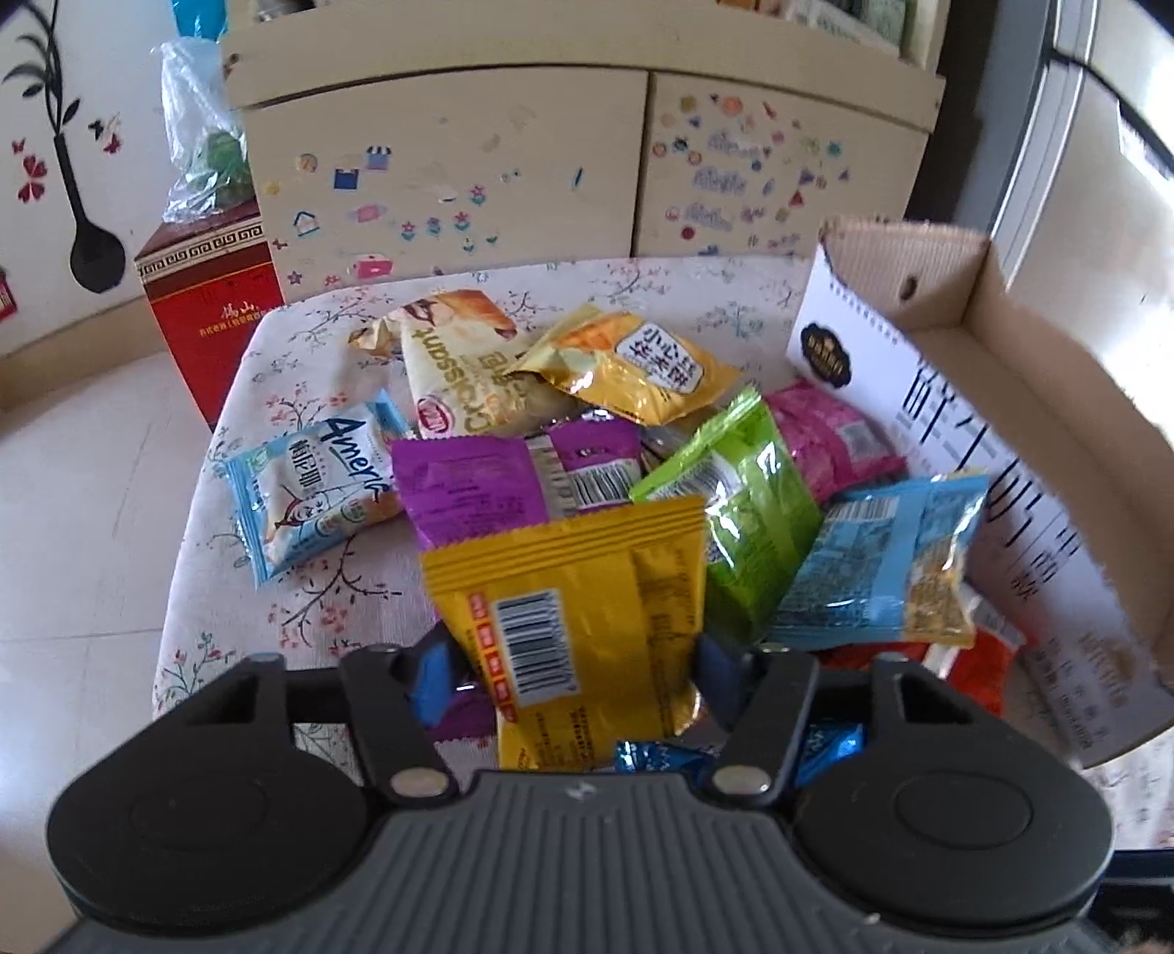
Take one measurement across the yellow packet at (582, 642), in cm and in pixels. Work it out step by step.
Actual span ≈ 5.4 cm
Edge pixels: (476, 667), (702, 615)
Apparent span = √((702 - 476)² + (667 - 615)²) = 232 px
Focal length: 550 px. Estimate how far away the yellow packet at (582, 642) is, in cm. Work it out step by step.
Distance from the camera = focal length × actual span / apparent span = 550 × 5.4 / 232 = 12.8 cm
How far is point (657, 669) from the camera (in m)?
0.130
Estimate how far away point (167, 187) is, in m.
0.577
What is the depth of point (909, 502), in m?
0.171
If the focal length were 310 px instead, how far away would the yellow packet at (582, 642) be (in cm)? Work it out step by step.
Distance from the camera = focal length × actual span / apparent span = 310 × 5.4 / 232 = 7.2 cm
